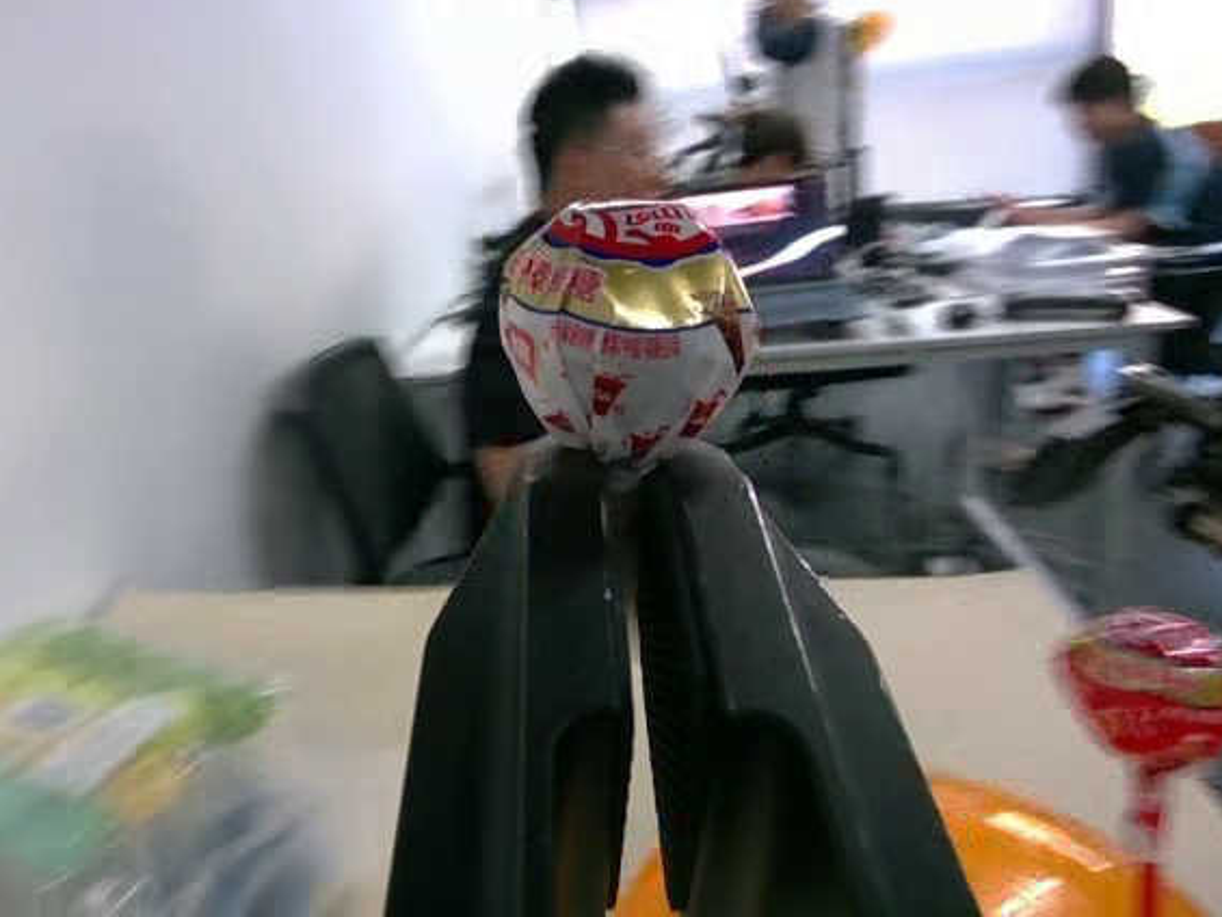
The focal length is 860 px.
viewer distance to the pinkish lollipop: 0.082 m
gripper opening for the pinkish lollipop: 0.025 m
